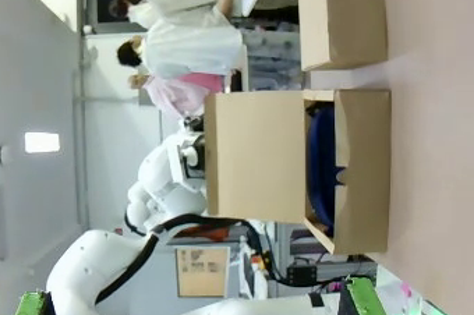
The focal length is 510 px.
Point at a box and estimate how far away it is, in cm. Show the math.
Position in the image: (257, 130)
Endpoints: (297, 92), (297, 222)
Size in pixels = 222 - 92 = 130 px
Physical size ≈ 24.4 cm
Distance = focal length · physical size / size in pixels = 510 · 24.4 / 130 = 95.7 cm
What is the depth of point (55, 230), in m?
4.92
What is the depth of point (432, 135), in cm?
54.9
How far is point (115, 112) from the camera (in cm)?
598.1
